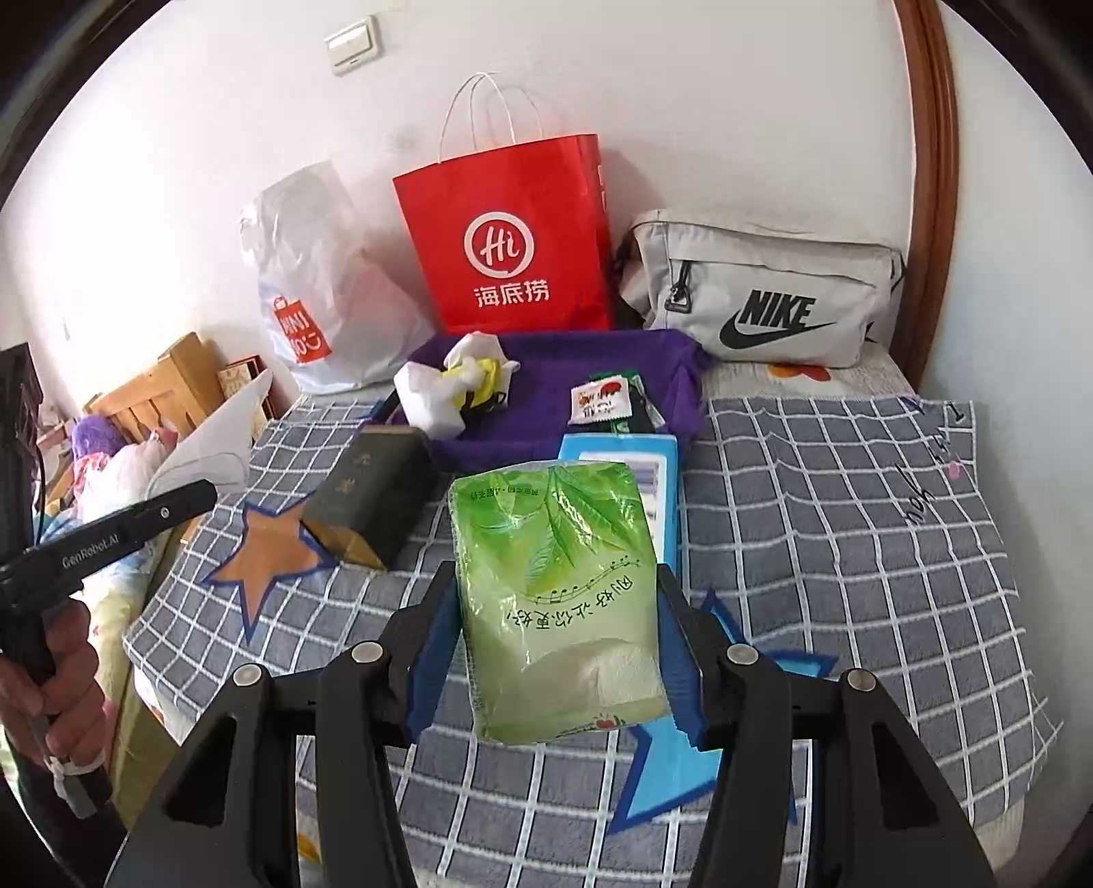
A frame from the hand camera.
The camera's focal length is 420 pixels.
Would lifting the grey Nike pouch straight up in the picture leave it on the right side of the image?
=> yes
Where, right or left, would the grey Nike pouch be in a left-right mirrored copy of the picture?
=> left
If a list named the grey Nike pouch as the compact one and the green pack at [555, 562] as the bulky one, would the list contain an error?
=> yes
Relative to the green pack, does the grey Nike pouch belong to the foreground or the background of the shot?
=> the background
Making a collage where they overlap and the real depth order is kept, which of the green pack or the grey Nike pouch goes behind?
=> the grey Nike pouch
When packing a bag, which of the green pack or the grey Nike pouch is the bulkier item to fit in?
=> the grey Nike pouch
